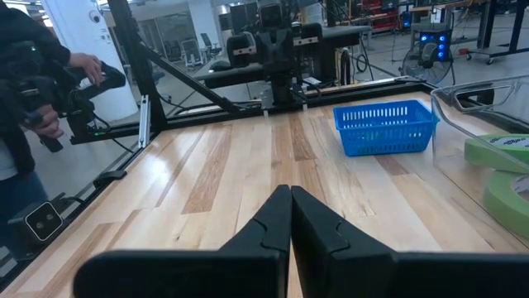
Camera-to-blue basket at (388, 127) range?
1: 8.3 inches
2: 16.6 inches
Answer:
2
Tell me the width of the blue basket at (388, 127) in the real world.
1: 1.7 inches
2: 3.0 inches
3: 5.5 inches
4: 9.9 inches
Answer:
3
